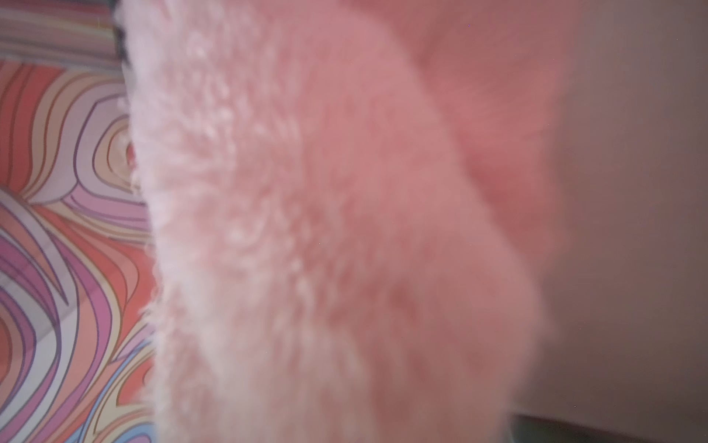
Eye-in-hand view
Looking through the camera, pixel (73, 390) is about 0.516 meters away.
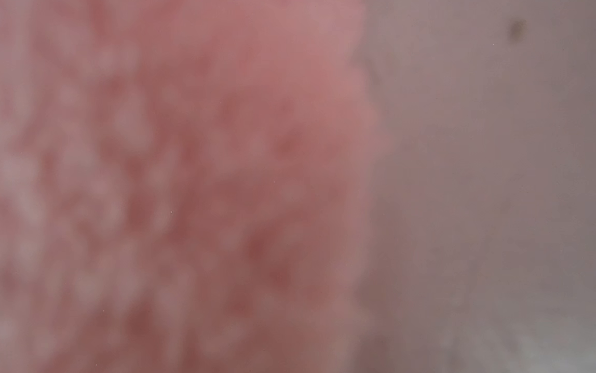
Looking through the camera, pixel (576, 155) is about 0.082 meters away.
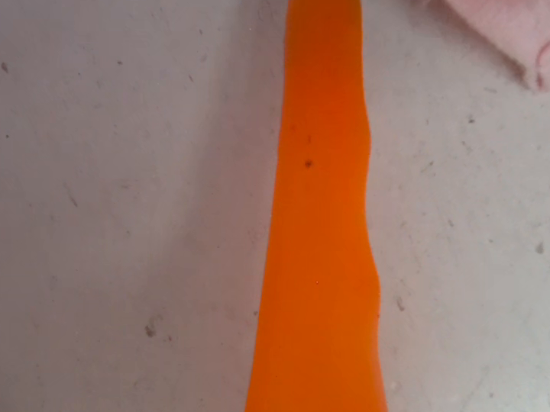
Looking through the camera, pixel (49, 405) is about 0.138 meters away.
